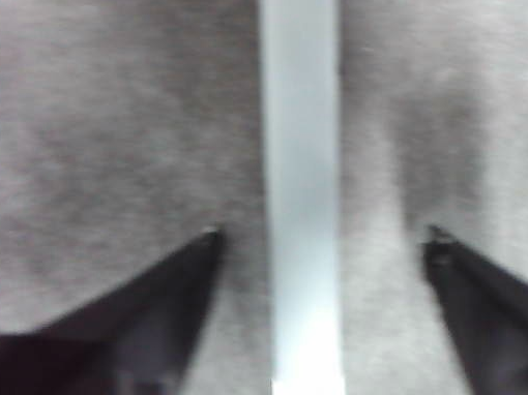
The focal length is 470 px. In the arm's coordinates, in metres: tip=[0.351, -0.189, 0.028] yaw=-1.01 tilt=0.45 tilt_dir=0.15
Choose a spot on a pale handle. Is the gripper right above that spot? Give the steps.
Pale handle: pixel (300, 148)
Spot straight below the gripper: (323, 256)
Error right in the image ≈ -0.007 m
Error up in the image ≈ 0.029 m
Image right, in the arm's axes = (cos(yaw), sin(yaw)) = (cos(-1.01), sin(-1.01)) = (0.532, -0.847)
Image up, in the arm's axes = (-sin(yaw), cos(yaw)) = (0.847, 0.532)
Move = error right × image right + error up × image up = -0.007 × (0.532, -0.847) + 0.029 × (0.847, 0.532) = (0.021, 0.021) m
Goal = tip + move = (0.351, -0.189) + (0.021, 0.021) = (0.372, -0.168) m
Distance to move = √(0.021² + 0.021²) = 0.030 m
Lined up (within 0.02 m)? 0.030 ≥ 0.02, so no
